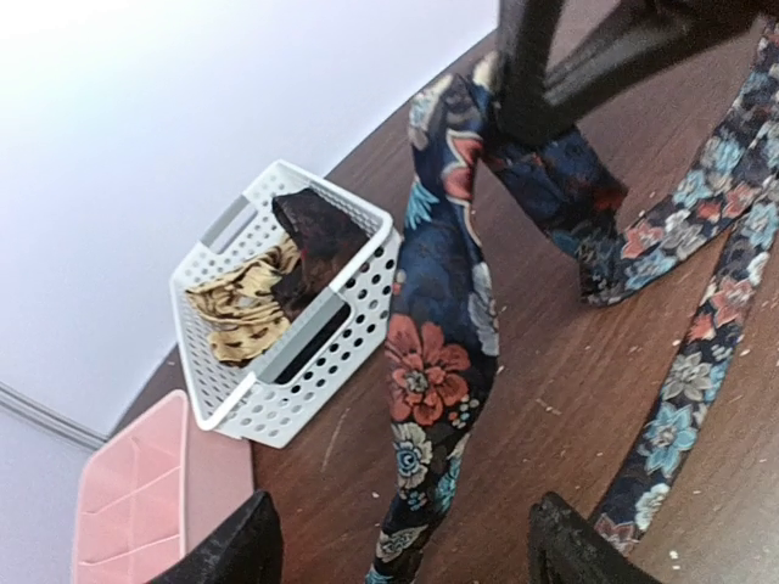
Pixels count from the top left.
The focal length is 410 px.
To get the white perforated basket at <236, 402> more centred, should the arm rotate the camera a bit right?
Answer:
no
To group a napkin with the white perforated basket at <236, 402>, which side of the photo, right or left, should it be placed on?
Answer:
left
